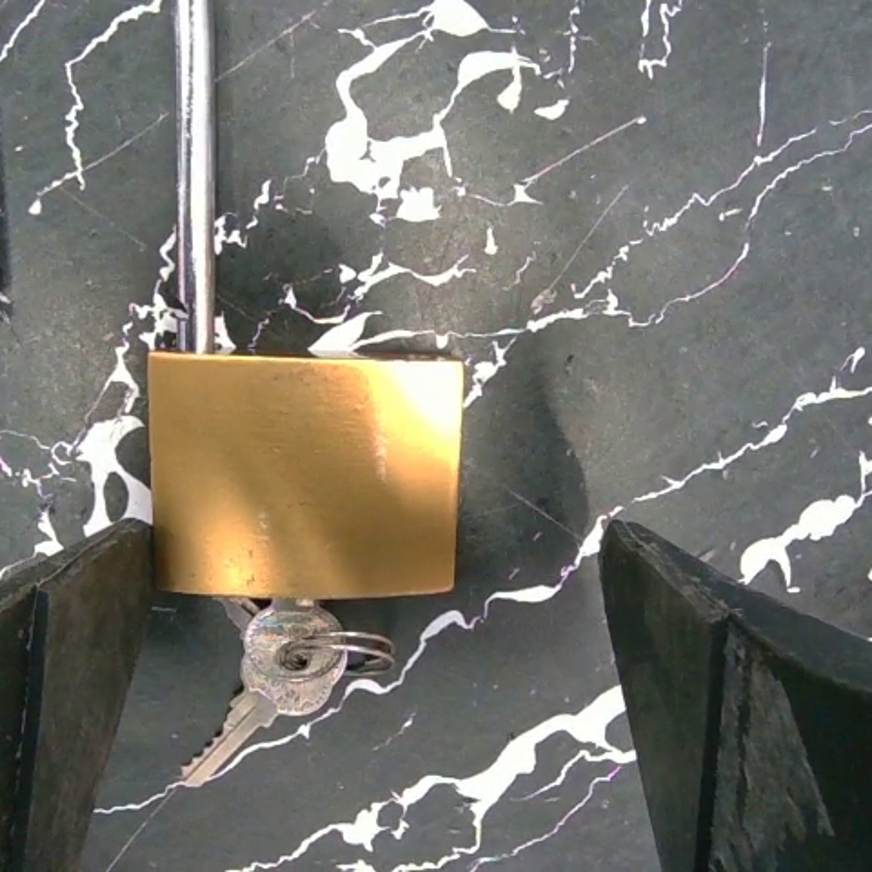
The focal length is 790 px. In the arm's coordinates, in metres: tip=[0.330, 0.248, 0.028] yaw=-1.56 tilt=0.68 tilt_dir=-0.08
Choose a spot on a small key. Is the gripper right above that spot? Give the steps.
Small key: at (273, 676)
Going straight down, the gripper lands at: (375, 537)
Offset right in the image: about -0.021 m
Offset up in the image: about -0.033 m
Image right, in the arm's axes = (cos(yaw), sin(yaw)) = (cos(-1.56), sin(-1.56)) = (0.011, -1.000)
Image up, in the arm's axes = (-sin(yaw), cos(yaw)) = (1.000, 0.011)
Move = offset right * image right + offset up * image up = -0.021 * (0.011, -1.000) + (-0.033) * (1.000, 0.011) = (-0.033, 0.021) m
New position = tip + move = (0.330, 0.248) + (-0.033, 0.021) = (0.297, 0.269) m
Distance to move = sqrt((-0.033)^2 + 0.021^2) = 0.039 m
Lined up (within 0.02 m)? 0.039 >= 0.02, so no
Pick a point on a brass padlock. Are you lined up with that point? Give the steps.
Brass padlock: at (304, 475)
Going straight down, the gripper lands at: (375, 537)
Offset right in the image: about -0.013 m
Offset up in the image: about 0.013 m
Image right, in the arm's axes = (cos(yaw), sin(yaw)) = (cos(-1.56), sin(-1.56)) = (0.011, -1.000)
Image up, in the arm's axes = (-sin(yaw), cos(yaw)) = (1.000, 0.011)
Move = offset right * image right + offset up * image up = -0.013 * (0.011, -1.000) + 0.013 * (1.000, 0.011) = (0.013, 0.013) m
New position = tip + move = (0.330, 0.248) + (0.013, 0.013) = (0.343, 0.261) m
Distance to move = sqrt(0.013^2 + 0.013^2) = 0.018 m
Lined up (within 0.02 m)? 0.018 < 0.02, so yes
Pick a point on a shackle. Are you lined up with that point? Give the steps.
Shackle: at (191, 164)
Going straight down, the gripper lands at: (375, 537)
Offset right in the image: about -0.031 m
Offset up in the image: about 0.067 m
Image right, in the arm's axes = (cos(yaw), sin(yaw)) = (cos(-1.56), sin(-1.56)) = (0.011, -1.000)
Image up, in the arm's axes = (-sin(yaw), cos(yaw)) = (1.000, 0.011)
Move = offset right * image right + offset up * image up = -0.031 * (0.011, -1.000) + 0.067 * (1.000, 0.011) = (0.067, 0.032) m
New position = tip + move = (0.330, 0.248) + (0.067, 0.032) = (0.397, 0.280) m
Distance to move = sqrt(0.067^2 + 0.032^2) = 0.074 m
Lined up (within 0.02 m)? 0.074 >= 0.02, so no
